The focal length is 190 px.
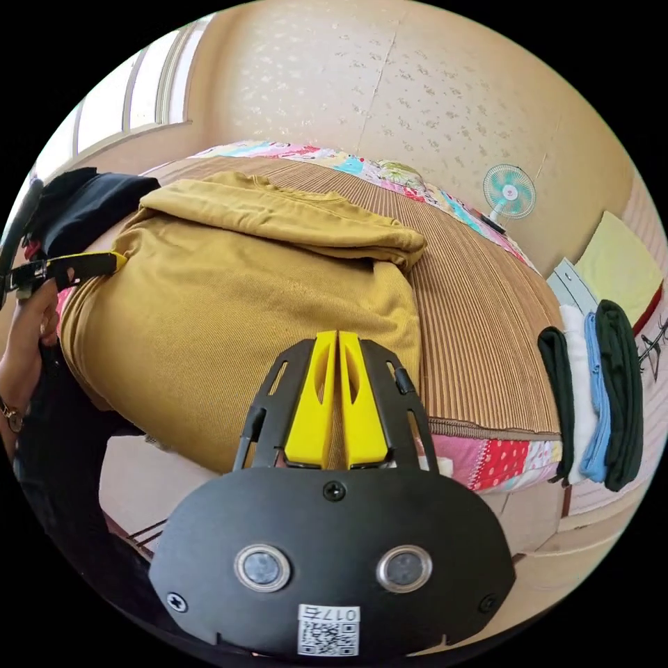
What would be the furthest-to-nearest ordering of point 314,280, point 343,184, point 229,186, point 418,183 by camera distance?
point 418,183 → point 343,184 → point 229,186 → point 314,280

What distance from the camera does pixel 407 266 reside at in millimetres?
272

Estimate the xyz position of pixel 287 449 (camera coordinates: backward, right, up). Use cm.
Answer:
(-6.0, -1.6, -3.8)

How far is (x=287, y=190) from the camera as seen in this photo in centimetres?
39.7

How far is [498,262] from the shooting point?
1.723ft

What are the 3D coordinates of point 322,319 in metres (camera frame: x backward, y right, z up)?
(-0.199, -0.011, 0.021)

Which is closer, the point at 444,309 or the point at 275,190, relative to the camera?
the point at 444,309

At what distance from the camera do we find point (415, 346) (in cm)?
19.8

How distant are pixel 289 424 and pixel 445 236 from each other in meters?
0.649

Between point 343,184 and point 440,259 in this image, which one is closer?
point 440,259

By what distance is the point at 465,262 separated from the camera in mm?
412

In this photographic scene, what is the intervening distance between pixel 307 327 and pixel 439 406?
6.29 inches

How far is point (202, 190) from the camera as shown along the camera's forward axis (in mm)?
313

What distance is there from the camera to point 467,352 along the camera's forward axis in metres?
0.234

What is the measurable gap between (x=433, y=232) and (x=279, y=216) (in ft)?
1.501

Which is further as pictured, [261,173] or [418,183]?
[418,183]

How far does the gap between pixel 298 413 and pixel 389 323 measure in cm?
16.7

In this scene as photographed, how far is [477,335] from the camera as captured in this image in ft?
0.856

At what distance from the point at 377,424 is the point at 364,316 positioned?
0.502ft

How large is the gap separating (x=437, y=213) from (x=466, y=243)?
21.0 centimetres

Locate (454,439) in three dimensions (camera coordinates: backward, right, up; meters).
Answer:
(-0.164, 0.128, -0.104)

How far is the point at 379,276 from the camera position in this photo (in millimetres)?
256

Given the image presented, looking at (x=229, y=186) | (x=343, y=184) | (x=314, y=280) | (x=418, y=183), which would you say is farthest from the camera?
(x=418, y=183)
